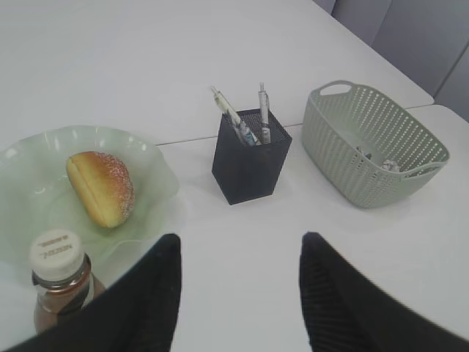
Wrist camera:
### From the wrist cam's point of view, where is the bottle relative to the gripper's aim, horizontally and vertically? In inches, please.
left 4.6 in / down 3.6 in

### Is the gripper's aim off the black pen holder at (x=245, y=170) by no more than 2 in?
no

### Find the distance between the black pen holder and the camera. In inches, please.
18.1 in

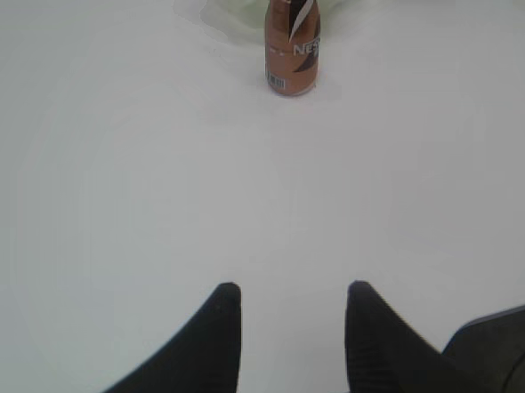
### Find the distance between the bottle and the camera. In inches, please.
16.4 in

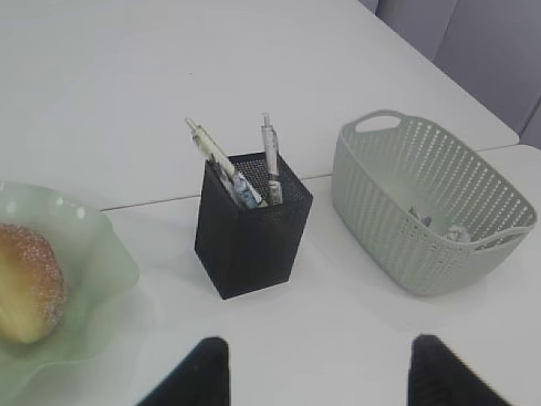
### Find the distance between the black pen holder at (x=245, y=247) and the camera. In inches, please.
18.2 in

